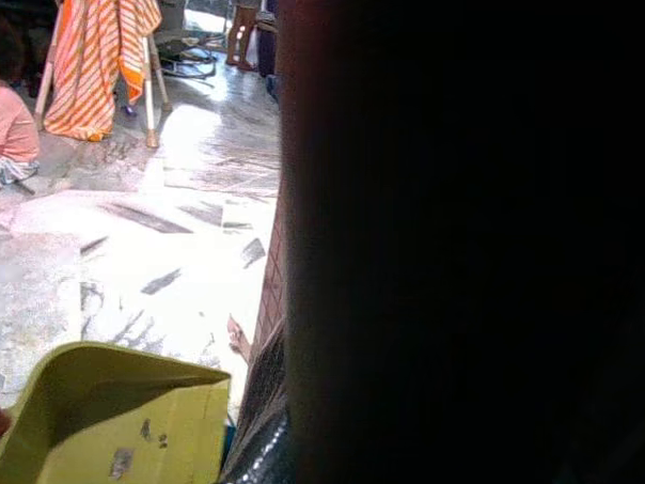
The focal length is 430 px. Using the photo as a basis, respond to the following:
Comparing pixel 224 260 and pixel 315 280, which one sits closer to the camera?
pixel 315 280

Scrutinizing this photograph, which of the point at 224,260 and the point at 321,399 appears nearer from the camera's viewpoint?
the point at 321,399

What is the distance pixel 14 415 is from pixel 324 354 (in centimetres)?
56.3

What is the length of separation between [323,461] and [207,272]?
1.307 meters

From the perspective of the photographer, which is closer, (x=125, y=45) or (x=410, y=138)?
(x=410, y=138)

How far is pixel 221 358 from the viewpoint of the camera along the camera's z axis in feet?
3.467

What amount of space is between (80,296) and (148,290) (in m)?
0.166

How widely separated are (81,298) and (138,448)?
67.3 centimetres

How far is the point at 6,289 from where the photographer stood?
43.87 inches

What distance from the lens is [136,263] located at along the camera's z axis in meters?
1.298

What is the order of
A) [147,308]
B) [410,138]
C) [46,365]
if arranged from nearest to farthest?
[410,138], [46,365], [147,308]

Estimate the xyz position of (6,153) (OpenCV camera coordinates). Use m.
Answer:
(-1.044, -0.293, 1.453)

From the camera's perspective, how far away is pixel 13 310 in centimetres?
106.2

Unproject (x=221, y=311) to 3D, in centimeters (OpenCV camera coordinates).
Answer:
(-27.5, 18.9, 119.0)

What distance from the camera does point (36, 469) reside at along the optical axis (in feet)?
1.760

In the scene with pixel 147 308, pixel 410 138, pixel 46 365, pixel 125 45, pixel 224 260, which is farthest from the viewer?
pixel 125 45

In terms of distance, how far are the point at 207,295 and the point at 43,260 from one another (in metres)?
0.471

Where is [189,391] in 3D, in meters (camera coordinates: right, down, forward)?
(-0.201, 0.226, 0.658)

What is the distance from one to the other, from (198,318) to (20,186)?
896 millimetres

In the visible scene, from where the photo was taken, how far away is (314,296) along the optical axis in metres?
0.061

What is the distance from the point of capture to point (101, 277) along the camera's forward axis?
1218 millimetres

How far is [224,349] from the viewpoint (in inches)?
42.55

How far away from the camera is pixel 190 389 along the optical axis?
661 millimetres
